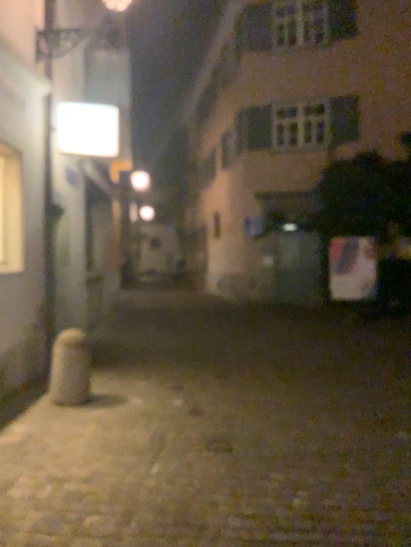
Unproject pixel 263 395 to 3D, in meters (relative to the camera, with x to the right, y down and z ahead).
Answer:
(0.62, 1.36, 4.99)

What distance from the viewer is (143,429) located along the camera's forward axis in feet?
12.8

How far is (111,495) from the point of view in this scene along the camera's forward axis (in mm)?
2844

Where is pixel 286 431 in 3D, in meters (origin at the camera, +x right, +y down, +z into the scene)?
(0.70, 1.40, 4.00)

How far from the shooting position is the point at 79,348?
4.57 meters

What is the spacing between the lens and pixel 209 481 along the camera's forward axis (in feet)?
10.1

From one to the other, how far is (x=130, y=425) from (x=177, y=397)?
2.95 ft

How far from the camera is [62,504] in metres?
2.74

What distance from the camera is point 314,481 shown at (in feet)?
10.3

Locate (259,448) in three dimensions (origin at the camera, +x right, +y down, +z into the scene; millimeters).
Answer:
(419, 1398, 3619)

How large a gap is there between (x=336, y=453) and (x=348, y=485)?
50 centimetres

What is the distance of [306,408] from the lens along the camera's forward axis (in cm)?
464

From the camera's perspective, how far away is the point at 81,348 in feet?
15.0

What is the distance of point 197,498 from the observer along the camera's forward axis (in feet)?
9.36
